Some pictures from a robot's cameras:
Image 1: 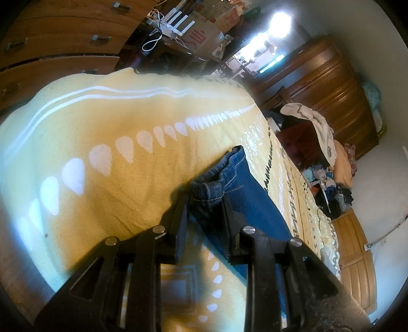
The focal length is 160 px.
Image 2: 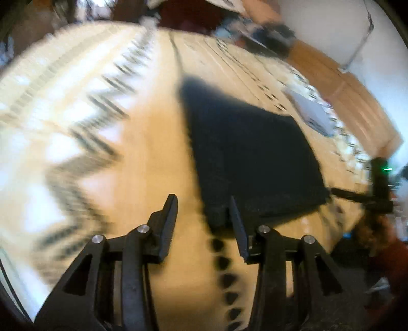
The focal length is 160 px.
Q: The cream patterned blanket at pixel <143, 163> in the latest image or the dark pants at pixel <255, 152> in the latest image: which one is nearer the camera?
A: The cream patterned blanket is the nearer one.
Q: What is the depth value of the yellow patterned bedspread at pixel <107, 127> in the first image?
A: The depth is 9.6 centimeters.
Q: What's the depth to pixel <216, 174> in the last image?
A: I'd estimate 15.3 centimeters.
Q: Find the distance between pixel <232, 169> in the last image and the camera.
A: About 16.3 centimeters.
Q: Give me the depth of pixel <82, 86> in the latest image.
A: It's about 17.7 centimeters away.
